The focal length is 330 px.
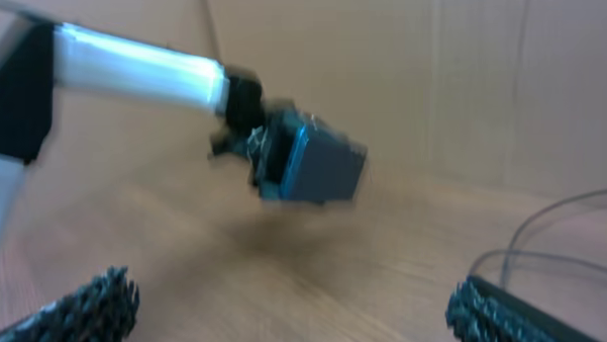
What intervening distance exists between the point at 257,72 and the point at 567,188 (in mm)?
761

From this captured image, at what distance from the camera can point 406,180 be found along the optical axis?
2.422ft

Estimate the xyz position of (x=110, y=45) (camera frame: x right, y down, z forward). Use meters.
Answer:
(-0.198, -0.129, 0.332)

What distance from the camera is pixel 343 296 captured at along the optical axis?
473 millimetres

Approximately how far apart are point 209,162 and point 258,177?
0.62 metres

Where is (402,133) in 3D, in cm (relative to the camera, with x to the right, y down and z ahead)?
(21.1, -8.1, 70.2)

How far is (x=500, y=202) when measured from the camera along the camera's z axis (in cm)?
61.6

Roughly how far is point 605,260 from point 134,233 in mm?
825

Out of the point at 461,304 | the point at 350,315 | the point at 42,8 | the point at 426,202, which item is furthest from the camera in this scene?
the point at 42,8

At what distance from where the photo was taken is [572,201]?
0.54 metres

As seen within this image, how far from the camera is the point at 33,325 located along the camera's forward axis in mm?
63

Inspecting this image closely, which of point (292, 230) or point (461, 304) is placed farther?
point (292, 230)

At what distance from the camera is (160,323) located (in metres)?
0.47

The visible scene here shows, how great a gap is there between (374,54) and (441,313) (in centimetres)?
49.0

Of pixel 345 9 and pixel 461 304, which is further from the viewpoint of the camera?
pixel 345 9

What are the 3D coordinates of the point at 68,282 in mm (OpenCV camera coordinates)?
(-425, 202, 582)

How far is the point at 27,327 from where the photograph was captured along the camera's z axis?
63 mm

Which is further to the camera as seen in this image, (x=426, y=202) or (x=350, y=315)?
(x=426, y=202)

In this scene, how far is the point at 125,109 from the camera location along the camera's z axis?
910mm

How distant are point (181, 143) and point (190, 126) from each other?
63 mm

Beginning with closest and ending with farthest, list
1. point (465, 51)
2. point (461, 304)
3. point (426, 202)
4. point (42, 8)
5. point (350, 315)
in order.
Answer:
point (461, 304), point (350, 315), point (465, 51), point (426, 202), point (42, 8)

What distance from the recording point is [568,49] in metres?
0.47

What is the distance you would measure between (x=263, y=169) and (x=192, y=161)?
67.6cm
